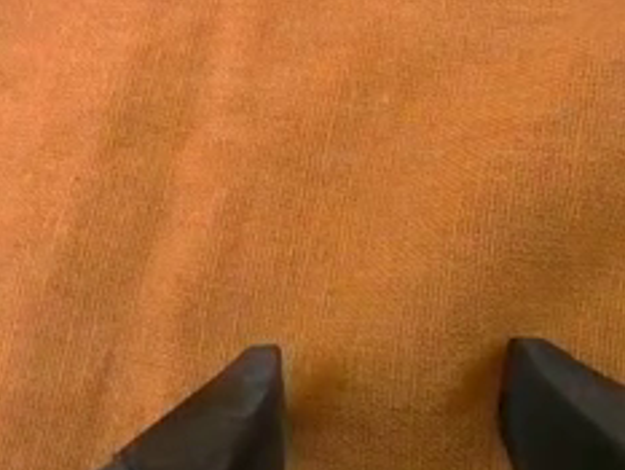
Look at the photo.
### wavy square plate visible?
No.

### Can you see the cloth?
Yes.

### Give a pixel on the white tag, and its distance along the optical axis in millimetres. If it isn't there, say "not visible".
not visible

